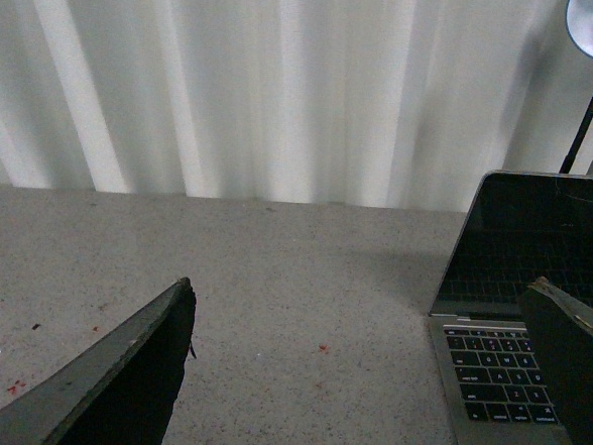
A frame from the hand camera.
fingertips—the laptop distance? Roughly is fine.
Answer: Approx. 0.32 m.
